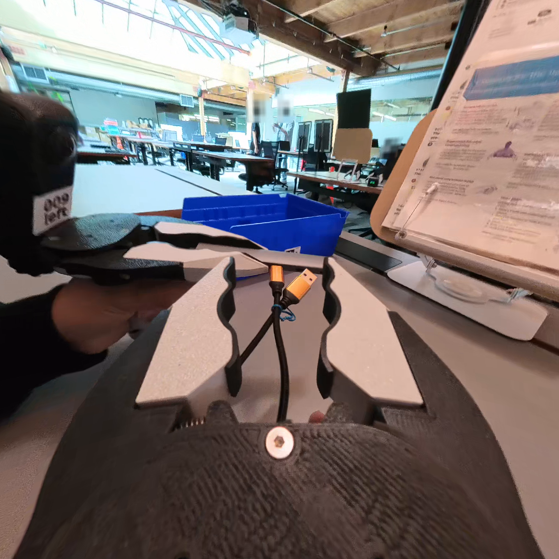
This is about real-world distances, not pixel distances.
Query: distance between the spot at [433, 337] and the spot at [543, 469]?
Result: 0.152 m
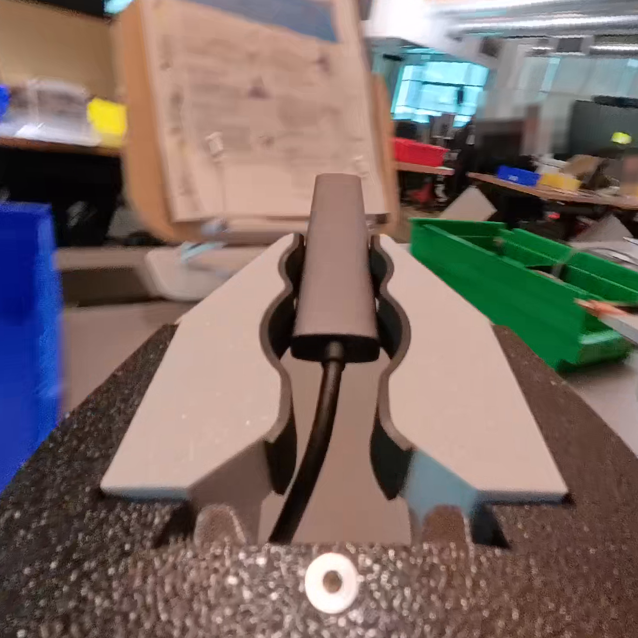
Query: distance between the spot at [228, 601] and the spot at [155, 246]?
Result: 2.694 m
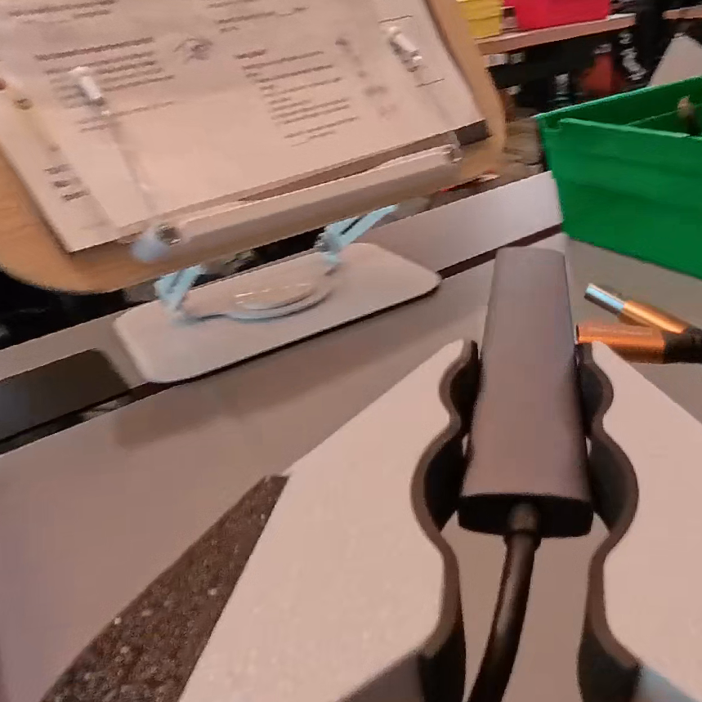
Query: distance between the spot at [207, 212] and the spot at [557, 636]?
Result: 0.288 m
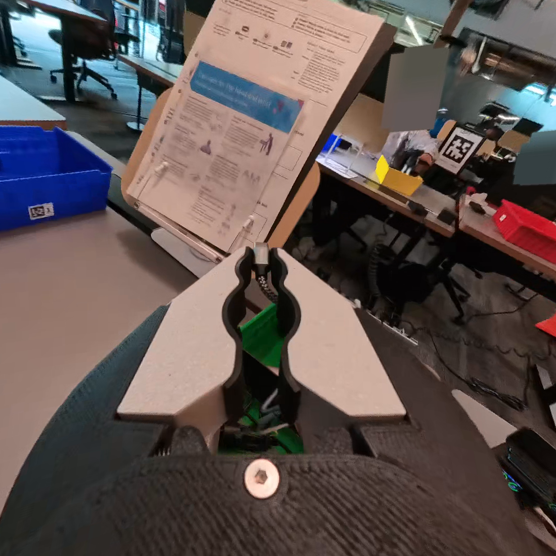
Query: distance between the spot at [482, 424] and the spot at [245, 166]?
Result: 0.647 m
